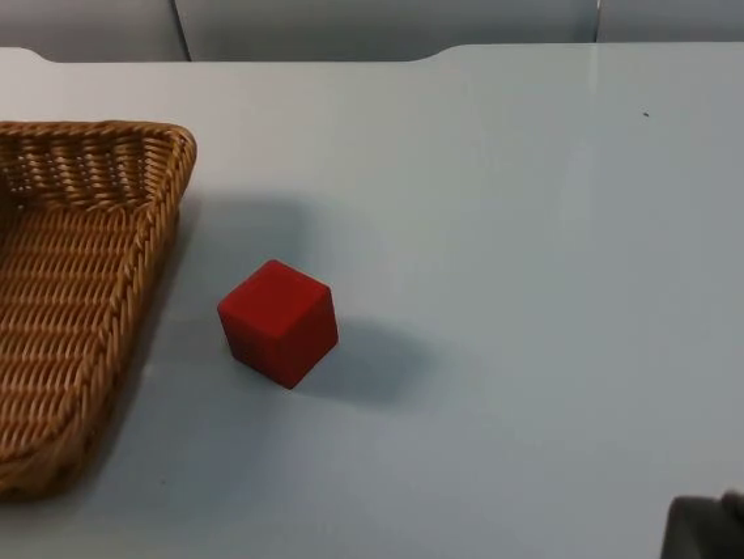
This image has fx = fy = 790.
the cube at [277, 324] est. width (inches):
2.7
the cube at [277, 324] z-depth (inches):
18.2
